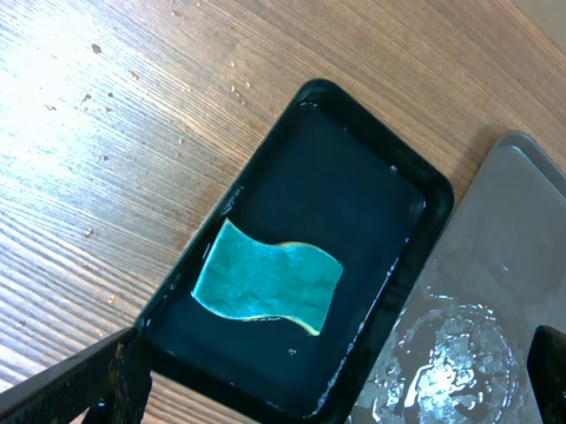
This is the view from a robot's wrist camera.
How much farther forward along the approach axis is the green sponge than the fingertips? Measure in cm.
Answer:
18.5 cm
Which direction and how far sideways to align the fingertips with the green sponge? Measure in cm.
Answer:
6.2 cm to the left
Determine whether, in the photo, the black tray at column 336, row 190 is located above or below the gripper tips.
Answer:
above
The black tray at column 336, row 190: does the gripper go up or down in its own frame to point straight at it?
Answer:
down
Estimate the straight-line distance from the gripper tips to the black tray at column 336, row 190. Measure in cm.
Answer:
28.4 cm
